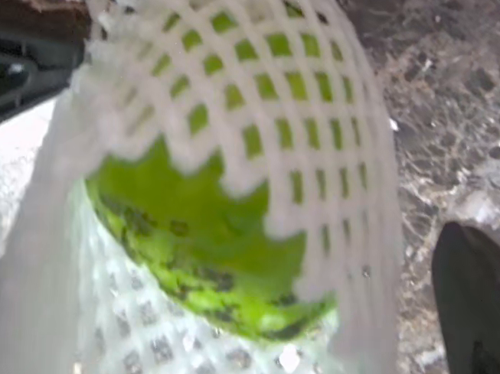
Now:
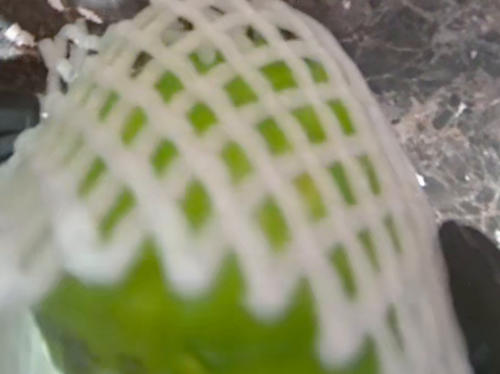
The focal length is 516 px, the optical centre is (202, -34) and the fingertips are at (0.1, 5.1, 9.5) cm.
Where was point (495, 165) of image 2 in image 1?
[456, 114]
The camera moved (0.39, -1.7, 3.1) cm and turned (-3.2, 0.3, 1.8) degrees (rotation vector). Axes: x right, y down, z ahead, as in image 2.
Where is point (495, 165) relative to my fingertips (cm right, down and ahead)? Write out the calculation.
Same point in image 1: (456, 114)
Lens distortion: small
Without the rotation = (456, 114) rotated by (3.2, -0.3, -1.8) degrees = (453, 75)
Disparity in y = 75 - 165 = -90 px
Pixels from centre = 75 - (-34) = 109 px
Depth = (focal length * move down - pixels from centre * move ahead) / disparity = (516 * (-1.7) - 109 * 3.1) / (-90) = (-877.2 - 337.9) / (-90) = -1215.1 / (-90) = 13.5 cm
Right of the camera ≈ 7.6 cm
Down from the camera ≈ 4.9 cm
Offset = (right, down, depth) - fingertips = (7.6, 4.9, 13.5) - (0.1, 5.1, 9.5) = (7.5, -0.2, 4.0) cm
Between the fingers? no
